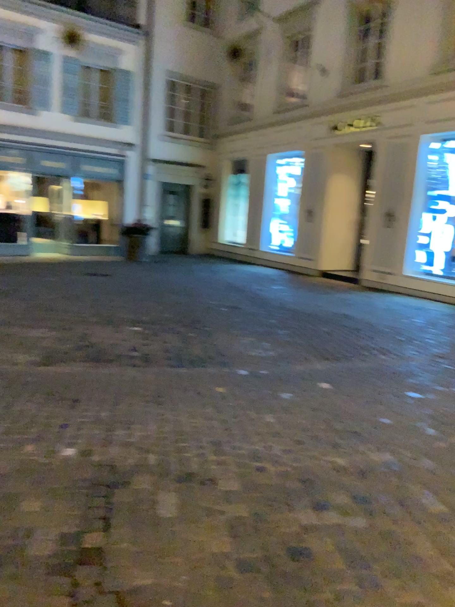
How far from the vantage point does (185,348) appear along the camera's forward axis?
498 cm

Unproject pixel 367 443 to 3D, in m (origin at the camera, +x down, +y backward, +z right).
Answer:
(0.88, -3.04, 0.85)

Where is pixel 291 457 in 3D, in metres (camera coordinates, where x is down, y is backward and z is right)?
(0.90, -2.81, 0.36)

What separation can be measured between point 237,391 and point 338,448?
109 cm

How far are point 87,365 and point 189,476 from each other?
2032 millimetres

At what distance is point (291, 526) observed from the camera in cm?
220

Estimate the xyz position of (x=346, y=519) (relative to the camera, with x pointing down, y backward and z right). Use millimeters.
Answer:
(996, -2258, 535)

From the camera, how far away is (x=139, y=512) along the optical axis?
2238 mm

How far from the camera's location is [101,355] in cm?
458

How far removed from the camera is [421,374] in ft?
14.4

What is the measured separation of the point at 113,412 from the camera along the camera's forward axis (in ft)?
10.8

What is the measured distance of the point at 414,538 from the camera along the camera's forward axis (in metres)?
2.15

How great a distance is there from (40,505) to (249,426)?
1.36m

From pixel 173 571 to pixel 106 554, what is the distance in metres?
0.28

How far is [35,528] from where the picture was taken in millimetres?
2084

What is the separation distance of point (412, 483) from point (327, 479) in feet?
1.44

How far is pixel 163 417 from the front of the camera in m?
3.27
